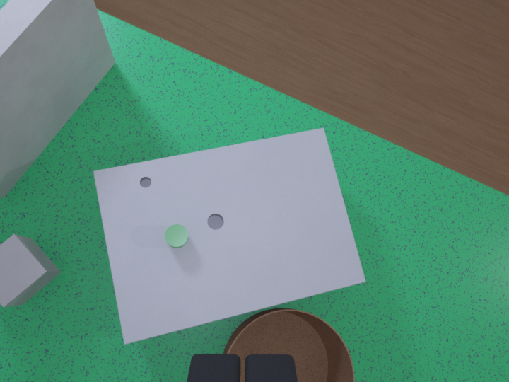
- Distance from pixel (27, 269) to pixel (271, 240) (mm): 209 mm
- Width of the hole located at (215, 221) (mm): 14 mm
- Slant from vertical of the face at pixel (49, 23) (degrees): 0 deg
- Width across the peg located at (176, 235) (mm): 18 mm
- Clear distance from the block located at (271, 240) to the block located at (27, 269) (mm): 57 mm
